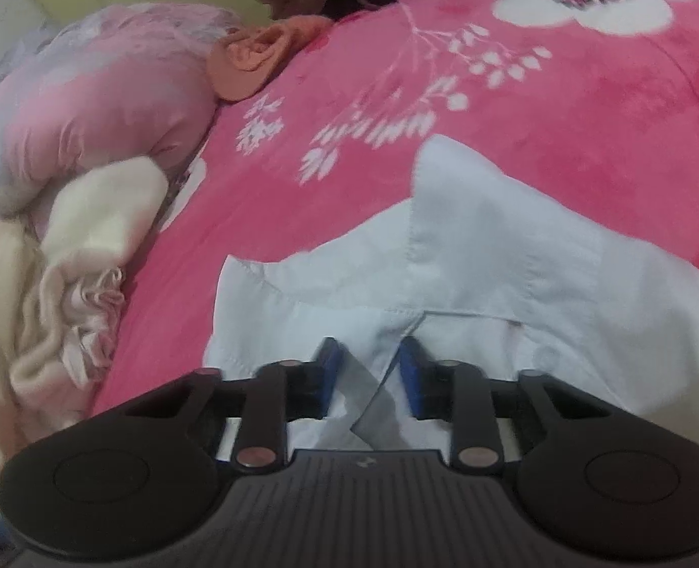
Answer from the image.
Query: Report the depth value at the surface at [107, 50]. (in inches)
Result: 15.6 in
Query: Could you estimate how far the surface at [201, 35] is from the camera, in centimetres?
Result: 60.1 cm
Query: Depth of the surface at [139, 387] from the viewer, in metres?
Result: 0.271 m
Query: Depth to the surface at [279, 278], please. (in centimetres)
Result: 22.5 cm
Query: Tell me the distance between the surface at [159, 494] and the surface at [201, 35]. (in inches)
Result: 32.0 in
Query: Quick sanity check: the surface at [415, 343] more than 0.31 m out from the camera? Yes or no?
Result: no
